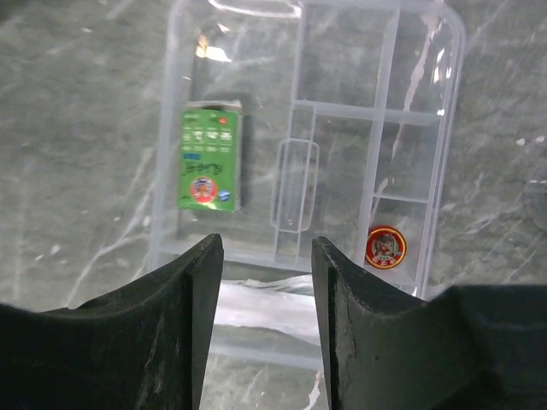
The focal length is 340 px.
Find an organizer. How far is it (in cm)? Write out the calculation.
Position in the image: (344, 84)
Opposite edges: (161, 121), (446, 151)
Size in pixels = √((446 − 161)² + (151 − 121)²) = 287 px
Physical size ≈ 17.5 cm
Depth = focal length × physical size ÷ size in pixels = 340 × 17.5 ÷ 287 = 20.7 cm
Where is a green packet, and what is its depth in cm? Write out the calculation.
Position in the image: (209, 181)
Opposite edges: (209, 209), (212, 100)
Size in pixels = √((212 − 209)² + (209 − 100)²) = 109 px
Physical size ≈ 6.2 cm
Depth = focal length × physical size ÷ size in pixels = 340 × 6.2 ÷ 109 = 19.3 cm
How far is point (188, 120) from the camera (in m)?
0.186
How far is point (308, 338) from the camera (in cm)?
21.4
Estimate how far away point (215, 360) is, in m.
0.220
